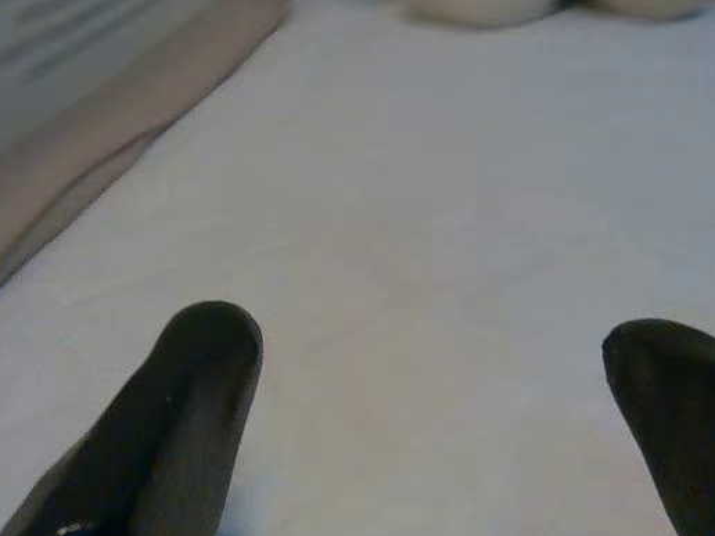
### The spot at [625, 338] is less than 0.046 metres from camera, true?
No.

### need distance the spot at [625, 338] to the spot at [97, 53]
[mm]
Approximately 636 millimetres.

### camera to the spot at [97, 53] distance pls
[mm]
Approximately 598 millimetres.

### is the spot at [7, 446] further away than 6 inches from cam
Yes.

